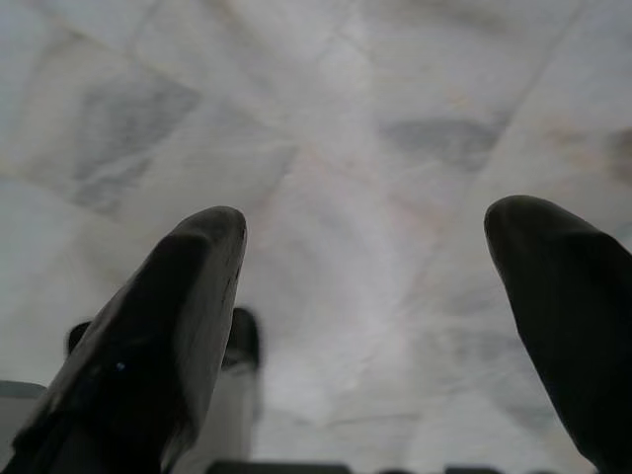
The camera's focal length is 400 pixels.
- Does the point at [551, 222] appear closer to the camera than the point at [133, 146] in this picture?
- Yes.
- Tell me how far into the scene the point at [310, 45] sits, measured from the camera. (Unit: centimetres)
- Approximately 64.2cm.
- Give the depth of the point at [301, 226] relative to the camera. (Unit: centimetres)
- Approximately 62.9cm.
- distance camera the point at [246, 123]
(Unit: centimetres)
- Approximately 62.9cm.
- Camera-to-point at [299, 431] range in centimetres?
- Approximately 62.0cm.
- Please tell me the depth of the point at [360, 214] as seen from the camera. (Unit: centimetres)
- Approximately 63.3cm.
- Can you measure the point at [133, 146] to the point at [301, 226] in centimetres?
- Approximately 29.0cm.
